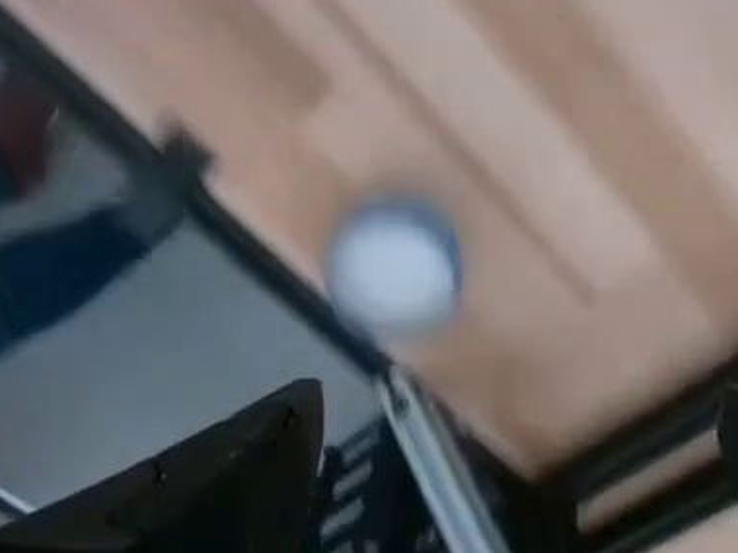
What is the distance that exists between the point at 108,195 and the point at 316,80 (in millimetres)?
119

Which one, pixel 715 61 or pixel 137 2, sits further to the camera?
pixel 137 2

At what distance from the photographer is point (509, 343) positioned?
322mm

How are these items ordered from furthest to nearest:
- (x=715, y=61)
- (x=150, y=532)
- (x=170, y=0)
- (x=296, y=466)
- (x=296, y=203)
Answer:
(x=296, y=203)
(x=170, y=0)
(x=715, y=61)
(x=296, y=466)
(x=150, y=532)

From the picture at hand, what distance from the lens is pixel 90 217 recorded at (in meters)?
0.333

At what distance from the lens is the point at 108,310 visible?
0.360 meters

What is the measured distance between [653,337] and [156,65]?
266 mm

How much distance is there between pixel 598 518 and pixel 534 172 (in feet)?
0.641

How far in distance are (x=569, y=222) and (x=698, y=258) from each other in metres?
0.065

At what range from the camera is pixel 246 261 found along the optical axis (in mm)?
327

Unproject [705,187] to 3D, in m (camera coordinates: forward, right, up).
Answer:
(0.269, 0.153, 0.041)

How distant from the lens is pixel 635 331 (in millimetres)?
306

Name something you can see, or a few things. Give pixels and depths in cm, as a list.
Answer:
- white tealight (396,263): 27.2 cm

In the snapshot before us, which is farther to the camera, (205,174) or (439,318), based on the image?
(205,174)

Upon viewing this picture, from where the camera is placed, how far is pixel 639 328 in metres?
0.305

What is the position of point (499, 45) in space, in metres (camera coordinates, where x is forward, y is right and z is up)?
(0.260, 0.055, 0.096)

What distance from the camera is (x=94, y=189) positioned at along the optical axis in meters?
0.324

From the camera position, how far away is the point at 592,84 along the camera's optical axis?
0.850 ft
